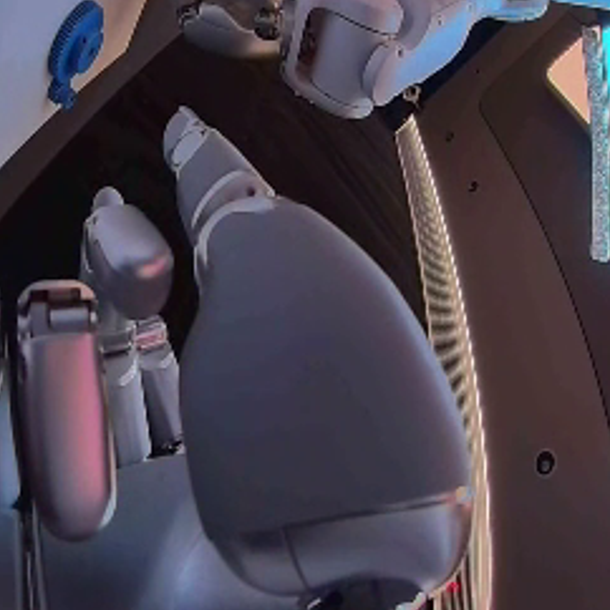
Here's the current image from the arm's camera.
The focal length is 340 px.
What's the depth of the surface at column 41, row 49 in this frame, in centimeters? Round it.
Estimated at 15 cm.
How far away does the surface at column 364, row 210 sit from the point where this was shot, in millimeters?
It's about 1715 mm away.
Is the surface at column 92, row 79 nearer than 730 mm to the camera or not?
Yes.
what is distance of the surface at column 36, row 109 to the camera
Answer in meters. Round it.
0.20 m, roughly.
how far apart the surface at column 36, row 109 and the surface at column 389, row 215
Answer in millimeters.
Estimated: 1892 mm.
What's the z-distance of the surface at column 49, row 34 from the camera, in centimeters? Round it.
Around 15 cm.
